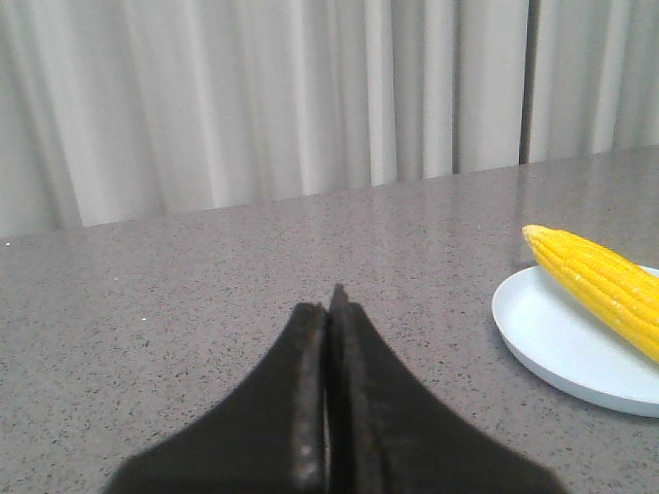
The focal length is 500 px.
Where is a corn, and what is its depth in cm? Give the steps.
Location: (602, 287)
Endpoints: (583, 304), (621, 256)
Apparent size = sqrt((621 - 583)^2 + (304 - 256)^2) = 61 px
Physical size ≈ 4.8 cm
Depth = focal length * physical size / apparent size = 500 * 4.8 / 61 = 39.3 cm
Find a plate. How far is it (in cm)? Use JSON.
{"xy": [556, 341], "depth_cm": 38.8}
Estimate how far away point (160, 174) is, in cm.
72.8
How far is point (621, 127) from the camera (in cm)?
84.4
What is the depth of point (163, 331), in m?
0.448
